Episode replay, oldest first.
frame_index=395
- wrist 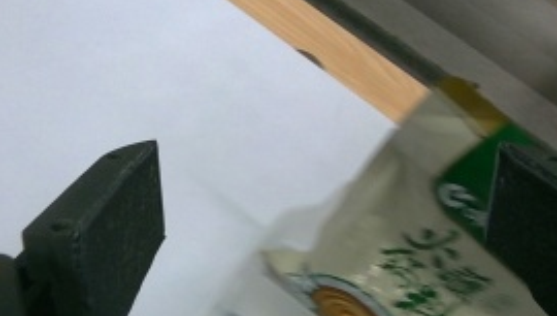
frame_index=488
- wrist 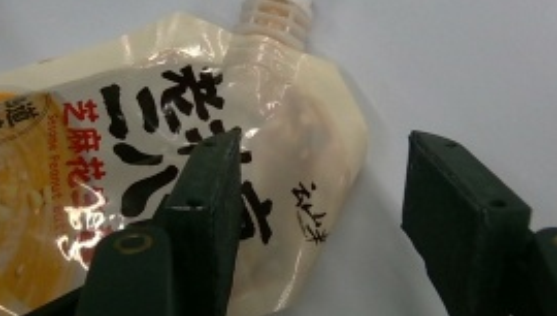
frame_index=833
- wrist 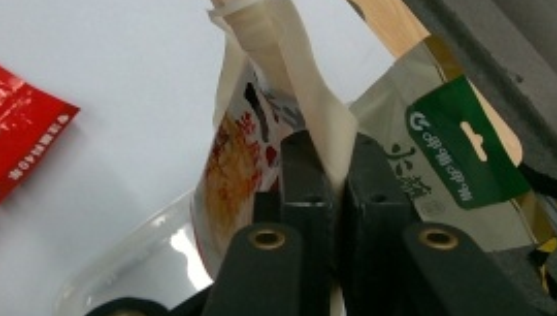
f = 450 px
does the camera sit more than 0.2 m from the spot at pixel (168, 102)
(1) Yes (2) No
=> (1) Yes
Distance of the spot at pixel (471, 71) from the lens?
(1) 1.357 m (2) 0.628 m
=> (1) 1.357 m
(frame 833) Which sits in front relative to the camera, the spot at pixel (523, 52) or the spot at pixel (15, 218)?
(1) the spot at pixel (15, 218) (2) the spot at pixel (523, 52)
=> (1) the spot at pixel (15, 218)
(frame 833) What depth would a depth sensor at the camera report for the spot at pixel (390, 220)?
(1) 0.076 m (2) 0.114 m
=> (1) 0.076 m
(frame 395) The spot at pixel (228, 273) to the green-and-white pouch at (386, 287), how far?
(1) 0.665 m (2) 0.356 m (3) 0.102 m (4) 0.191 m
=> (3) 0.102 m
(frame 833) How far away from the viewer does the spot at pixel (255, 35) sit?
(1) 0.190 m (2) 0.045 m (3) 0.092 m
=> (3) 0.092 m
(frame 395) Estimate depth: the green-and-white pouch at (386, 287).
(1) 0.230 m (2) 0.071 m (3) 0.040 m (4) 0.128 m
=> (1) 0.230 m
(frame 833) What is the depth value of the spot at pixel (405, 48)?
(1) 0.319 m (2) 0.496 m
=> (2) 0.496 m
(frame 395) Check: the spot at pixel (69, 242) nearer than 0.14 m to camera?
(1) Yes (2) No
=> (1) Yes
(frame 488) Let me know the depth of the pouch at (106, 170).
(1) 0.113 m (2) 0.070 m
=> (1) 0.113 m
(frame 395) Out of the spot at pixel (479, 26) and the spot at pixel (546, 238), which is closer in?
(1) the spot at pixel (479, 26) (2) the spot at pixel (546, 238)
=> (2) the spot at pixel (546, 238)
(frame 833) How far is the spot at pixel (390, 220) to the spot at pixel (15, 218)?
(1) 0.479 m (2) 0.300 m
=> (2) 0.300 m
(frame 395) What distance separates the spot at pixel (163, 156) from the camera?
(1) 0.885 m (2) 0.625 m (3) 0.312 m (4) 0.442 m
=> (3) 0.312 m
